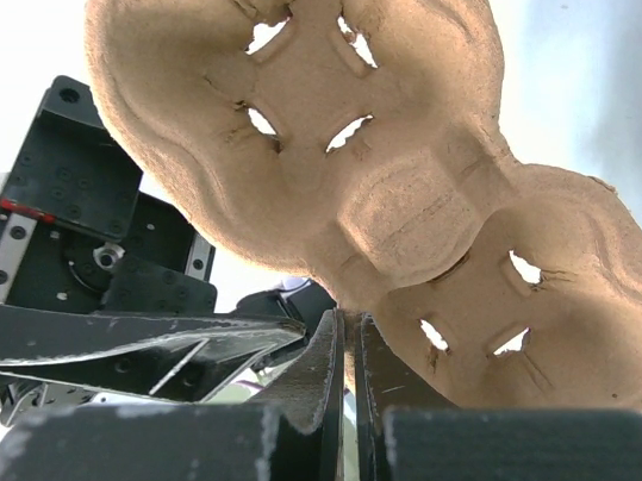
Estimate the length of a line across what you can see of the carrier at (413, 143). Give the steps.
Physical size ≈ 9.0 cm
Opposite edges: (321, 283), (494, 22)
Apparent size = √((494 - 321)² + (283 - 22)²) = 313 px
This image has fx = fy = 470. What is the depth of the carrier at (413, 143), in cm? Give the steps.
Depth = focal length · physical size / apparent size = 470 · 9.0 / 313 = 13.5 cm
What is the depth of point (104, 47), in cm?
12.0
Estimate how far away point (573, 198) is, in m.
0.141
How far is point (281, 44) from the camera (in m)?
0.144
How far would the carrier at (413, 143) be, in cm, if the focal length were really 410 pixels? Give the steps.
Depth = focal length · physical size / apparent size = 410 · 9.0 / 313 = 11.8 cm
